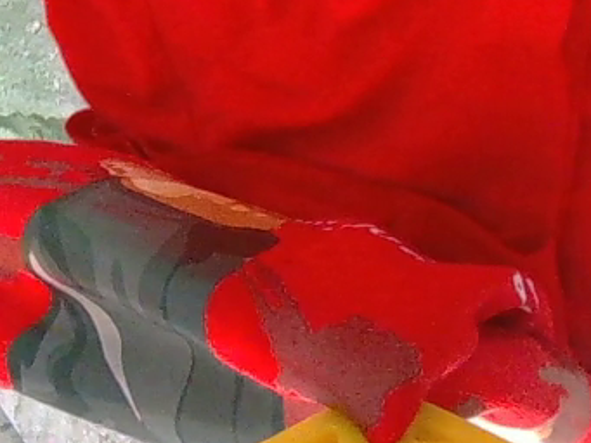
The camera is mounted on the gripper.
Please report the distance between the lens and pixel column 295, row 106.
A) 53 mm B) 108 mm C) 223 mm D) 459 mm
C
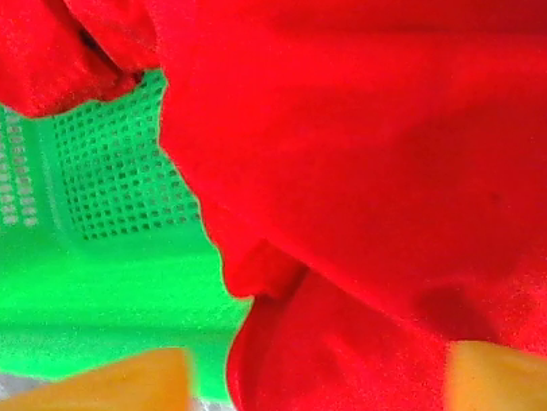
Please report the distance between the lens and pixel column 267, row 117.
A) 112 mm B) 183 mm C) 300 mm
A
